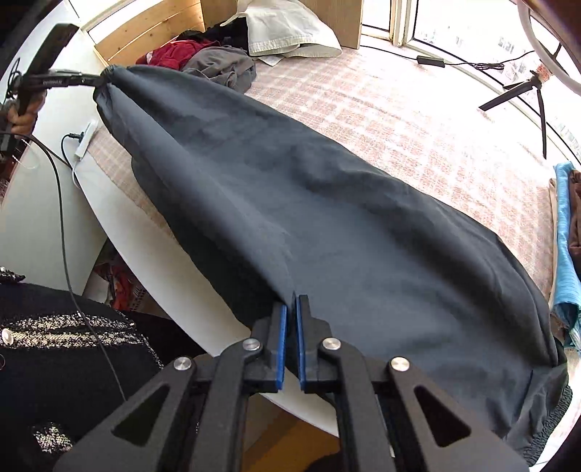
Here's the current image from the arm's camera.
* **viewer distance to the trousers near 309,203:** 174 mm
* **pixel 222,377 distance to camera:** 56 mm
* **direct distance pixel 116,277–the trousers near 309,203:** 1326 mm
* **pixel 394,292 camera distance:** 145 mm
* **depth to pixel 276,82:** 300 mm
